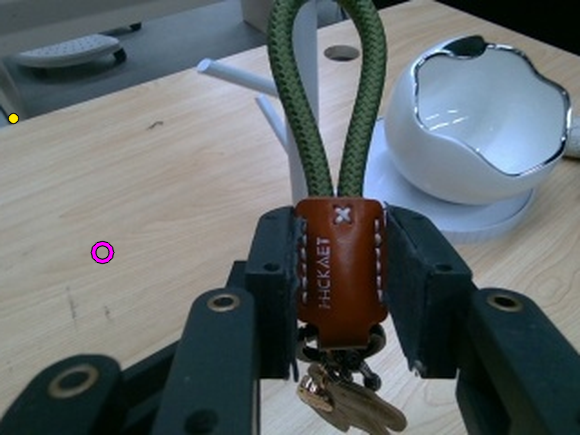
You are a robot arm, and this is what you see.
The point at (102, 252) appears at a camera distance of 12.5 in.
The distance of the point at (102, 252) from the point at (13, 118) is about 53.0 in.
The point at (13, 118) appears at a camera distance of 53.1 in.
